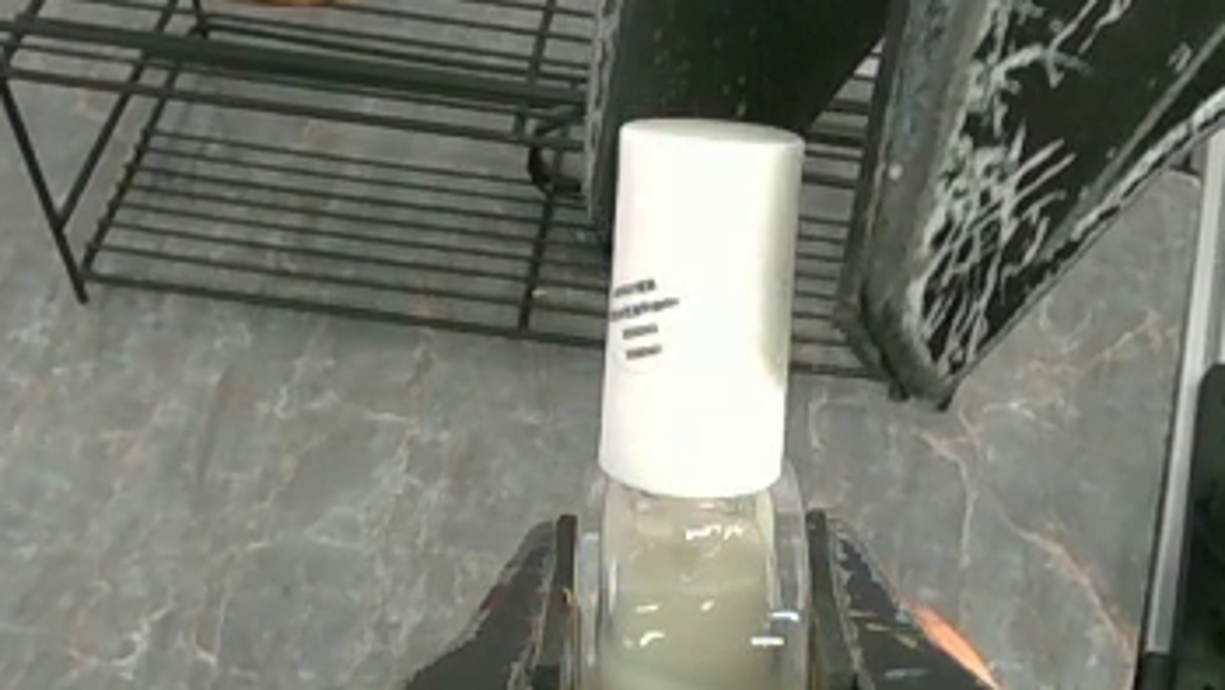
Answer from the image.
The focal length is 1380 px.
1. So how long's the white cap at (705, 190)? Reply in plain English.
It's about 31 mm long.
